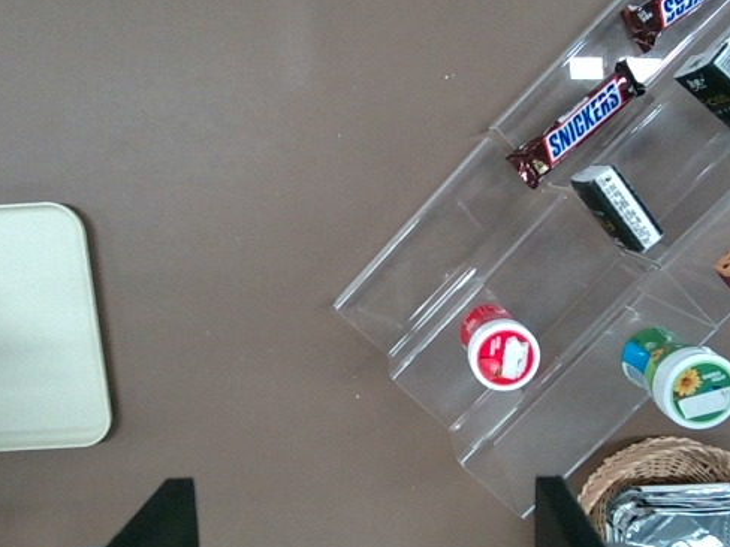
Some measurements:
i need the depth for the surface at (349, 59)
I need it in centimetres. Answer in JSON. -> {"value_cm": 57.7}
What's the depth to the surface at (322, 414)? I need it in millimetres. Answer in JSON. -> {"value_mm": 635}
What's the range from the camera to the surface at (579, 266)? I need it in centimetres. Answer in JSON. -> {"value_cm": 58.4}
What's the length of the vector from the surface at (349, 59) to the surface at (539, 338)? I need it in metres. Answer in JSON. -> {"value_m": 0.335}
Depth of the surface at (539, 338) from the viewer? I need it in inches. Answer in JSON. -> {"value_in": 23.4}
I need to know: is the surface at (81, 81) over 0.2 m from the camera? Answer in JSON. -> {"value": true}
